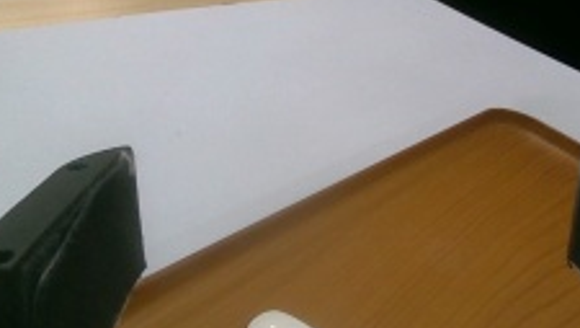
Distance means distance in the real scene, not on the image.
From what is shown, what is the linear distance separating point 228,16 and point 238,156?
0.199 metres

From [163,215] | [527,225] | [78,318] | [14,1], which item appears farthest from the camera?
[14,1]

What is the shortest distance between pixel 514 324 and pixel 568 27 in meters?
1.098

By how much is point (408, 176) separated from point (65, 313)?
27.9 cm

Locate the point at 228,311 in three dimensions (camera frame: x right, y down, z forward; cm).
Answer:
(-2.4, 5.8, 22.3)

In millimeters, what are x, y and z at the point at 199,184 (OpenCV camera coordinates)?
(-46, 10, 287)

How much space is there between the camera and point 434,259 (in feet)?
0.910

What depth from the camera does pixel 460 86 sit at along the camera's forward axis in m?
0.470

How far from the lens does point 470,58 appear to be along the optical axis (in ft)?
1.754

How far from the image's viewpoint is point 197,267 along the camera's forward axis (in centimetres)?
23.0

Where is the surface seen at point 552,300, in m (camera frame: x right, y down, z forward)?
(0.129, 0.067, 0.273)

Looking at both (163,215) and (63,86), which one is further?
(63,86)

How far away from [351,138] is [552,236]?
13.2 centimetres

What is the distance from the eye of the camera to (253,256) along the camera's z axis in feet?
0.817

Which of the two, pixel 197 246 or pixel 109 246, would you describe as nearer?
pixel 109 246

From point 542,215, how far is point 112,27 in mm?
315

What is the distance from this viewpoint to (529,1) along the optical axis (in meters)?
1.205

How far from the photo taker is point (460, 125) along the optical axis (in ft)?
1.264

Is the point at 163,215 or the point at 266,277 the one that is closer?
the point at 266,277

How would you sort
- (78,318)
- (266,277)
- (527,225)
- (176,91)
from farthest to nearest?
(176,91), (527,225), (266,277), (78,318)

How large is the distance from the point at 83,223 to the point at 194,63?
0.326 metres

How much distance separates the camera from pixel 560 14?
116.9 centimetres

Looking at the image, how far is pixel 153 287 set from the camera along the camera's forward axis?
0.710ft
